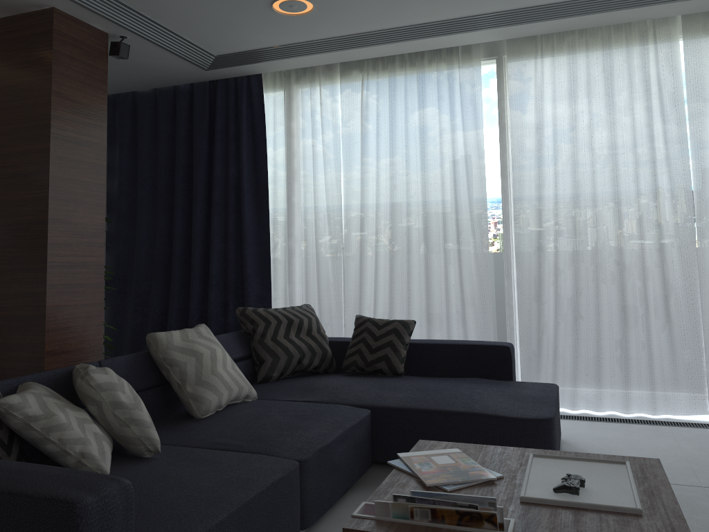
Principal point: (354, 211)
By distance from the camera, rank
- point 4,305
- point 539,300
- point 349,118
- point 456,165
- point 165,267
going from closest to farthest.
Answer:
1. point 4,305
2. point 539,300
3. point 456,165
4. point 349,118
5. point 165,267

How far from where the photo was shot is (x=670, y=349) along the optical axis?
383cm

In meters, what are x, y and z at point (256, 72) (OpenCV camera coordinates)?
(-0.79, -1.12, 4.92)

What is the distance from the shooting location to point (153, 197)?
528 centimetres

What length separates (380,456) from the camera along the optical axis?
9.74 ft

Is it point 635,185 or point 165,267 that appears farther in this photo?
point 165,267

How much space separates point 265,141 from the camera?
4.94 meters

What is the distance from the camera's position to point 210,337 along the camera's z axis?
306cm

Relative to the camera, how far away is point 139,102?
17.6 feet

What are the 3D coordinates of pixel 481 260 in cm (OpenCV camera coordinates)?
(90, 35, 435)

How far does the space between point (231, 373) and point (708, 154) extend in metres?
3.21

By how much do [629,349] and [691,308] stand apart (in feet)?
1.50

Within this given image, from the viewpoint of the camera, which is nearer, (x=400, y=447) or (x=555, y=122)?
(x=400, y=447)

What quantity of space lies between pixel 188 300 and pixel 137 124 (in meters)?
1.64

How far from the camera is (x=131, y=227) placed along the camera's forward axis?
210 inches

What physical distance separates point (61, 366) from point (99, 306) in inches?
17.3

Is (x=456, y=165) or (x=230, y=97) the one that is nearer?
(x=456, y=165)

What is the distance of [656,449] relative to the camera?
320 cm

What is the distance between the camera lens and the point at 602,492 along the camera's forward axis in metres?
1.70

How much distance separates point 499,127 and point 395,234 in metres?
1.09

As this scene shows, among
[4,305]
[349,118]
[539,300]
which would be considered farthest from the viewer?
[349,118]

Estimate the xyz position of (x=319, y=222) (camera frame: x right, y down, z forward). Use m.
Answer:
(-0.27, 0.08, 4.77)

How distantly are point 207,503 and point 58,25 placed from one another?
3040 millimetres
